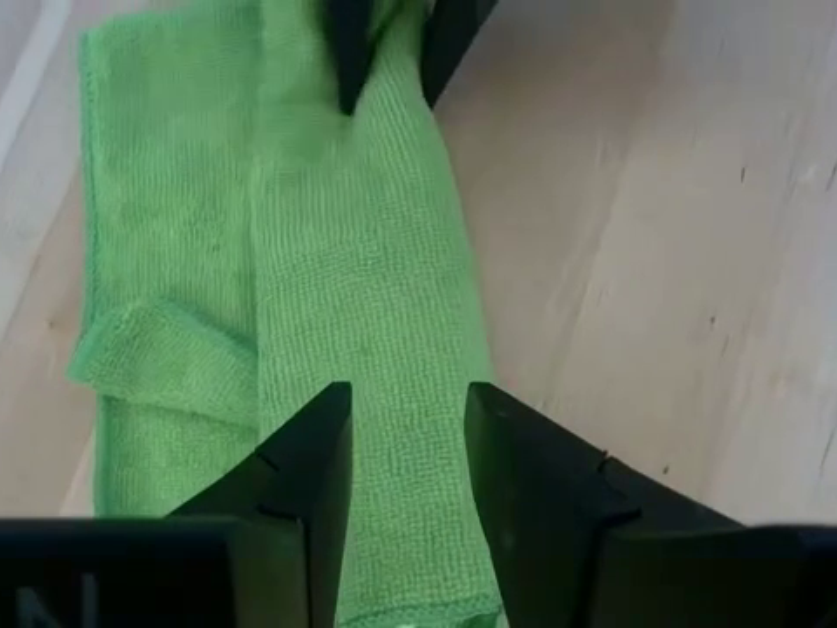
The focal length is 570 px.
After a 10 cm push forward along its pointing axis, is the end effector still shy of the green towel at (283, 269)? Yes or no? no
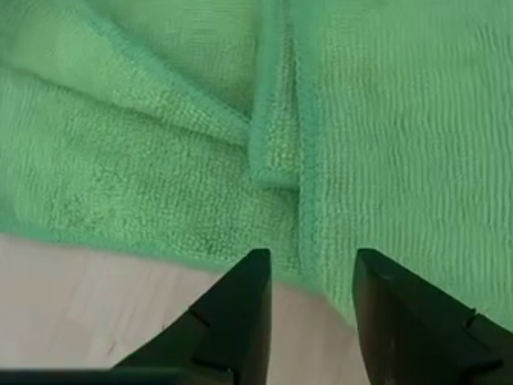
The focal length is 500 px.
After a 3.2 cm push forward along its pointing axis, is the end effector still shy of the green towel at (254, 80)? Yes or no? yes
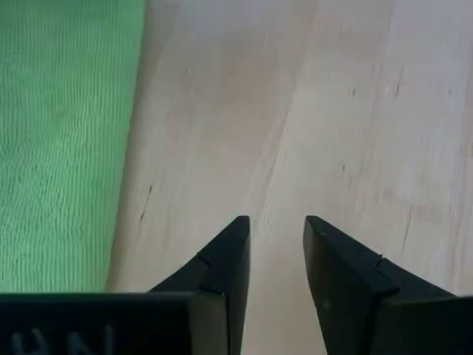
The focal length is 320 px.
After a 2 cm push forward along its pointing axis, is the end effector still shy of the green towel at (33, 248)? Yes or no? yes
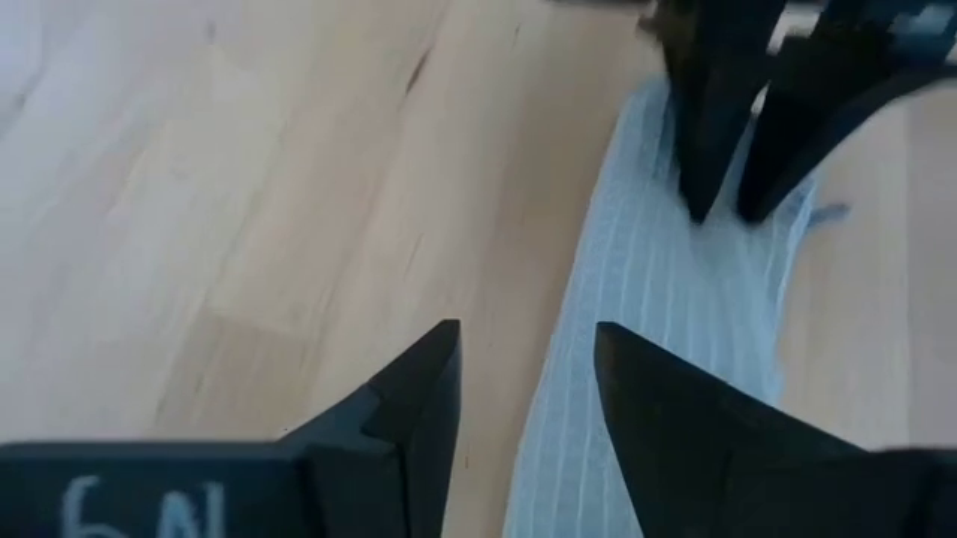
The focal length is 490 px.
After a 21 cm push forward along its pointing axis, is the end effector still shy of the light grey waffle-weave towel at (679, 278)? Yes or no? no
